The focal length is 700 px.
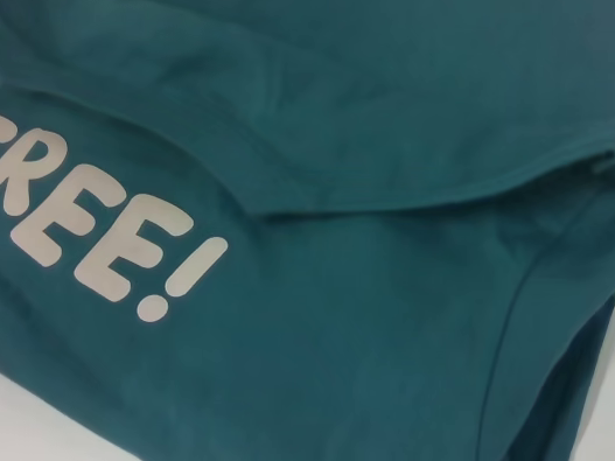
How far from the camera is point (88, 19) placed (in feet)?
1.355

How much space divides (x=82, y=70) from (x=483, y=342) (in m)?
0.263

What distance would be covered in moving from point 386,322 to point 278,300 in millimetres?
49

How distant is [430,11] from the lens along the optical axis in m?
0.382

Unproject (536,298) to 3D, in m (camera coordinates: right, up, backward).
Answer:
(0.089, -0.026, -0.276)

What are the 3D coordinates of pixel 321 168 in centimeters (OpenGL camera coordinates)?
(0.7, 3.0, -34.1)

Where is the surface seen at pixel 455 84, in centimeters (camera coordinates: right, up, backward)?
(7.5, 7.4, -35.6)

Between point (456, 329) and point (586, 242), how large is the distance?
64 mm

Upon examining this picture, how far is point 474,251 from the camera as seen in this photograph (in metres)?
0.296

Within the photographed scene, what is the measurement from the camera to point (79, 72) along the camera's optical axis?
393 mm

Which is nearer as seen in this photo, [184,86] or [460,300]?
[460,300]

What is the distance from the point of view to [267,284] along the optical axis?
0.313m

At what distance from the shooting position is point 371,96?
0.360 m

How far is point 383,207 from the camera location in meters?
0.318

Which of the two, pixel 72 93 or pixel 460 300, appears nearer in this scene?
pixel 460 300

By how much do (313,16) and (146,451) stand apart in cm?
24.1

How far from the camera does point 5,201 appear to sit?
36.0 centimetres

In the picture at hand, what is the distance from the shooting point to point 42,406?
12.03 inches

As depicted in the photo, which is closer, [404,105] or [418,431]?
[418,431]

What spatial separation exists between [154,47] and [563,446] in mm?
287

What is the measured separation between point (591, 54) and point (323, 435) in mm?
229
